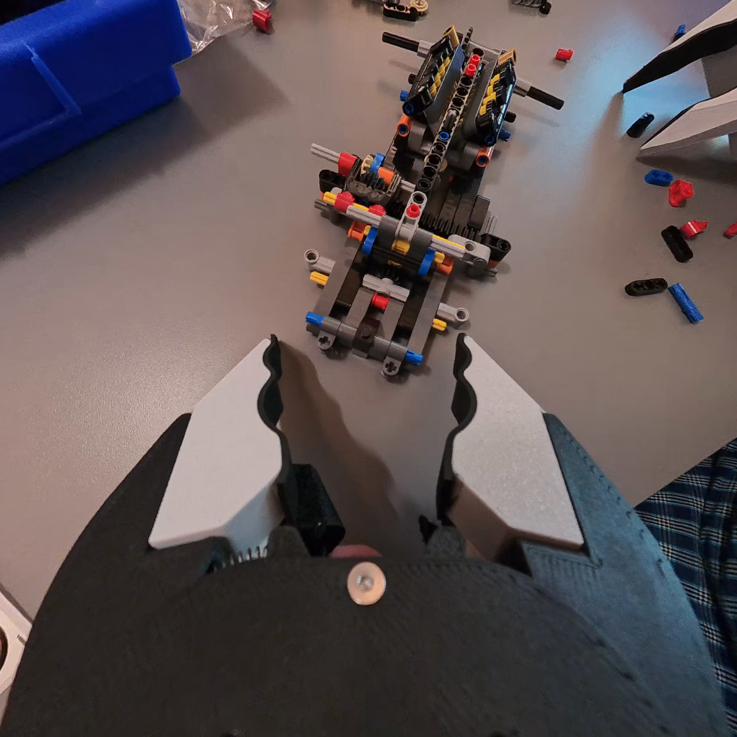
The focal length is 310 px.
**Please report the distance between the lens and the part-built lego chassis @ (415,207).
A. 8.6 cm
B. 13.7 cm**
B. 13.7 cm

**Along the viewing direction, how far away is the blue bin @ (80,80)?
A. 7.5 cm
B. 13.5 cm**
B. 13.5 cm

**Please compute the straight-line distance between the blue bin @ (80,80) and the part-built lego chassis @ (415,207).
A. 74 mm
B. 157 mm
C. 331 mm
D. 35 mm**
B. 157 mm

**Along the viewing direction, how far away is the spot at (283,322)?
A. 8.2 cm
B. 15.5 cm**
B. 15.5 cm

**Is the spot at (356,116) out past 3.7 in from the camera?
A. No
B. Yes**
B. Yes

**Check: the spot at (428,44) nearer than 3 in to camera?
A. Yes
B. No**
B. No

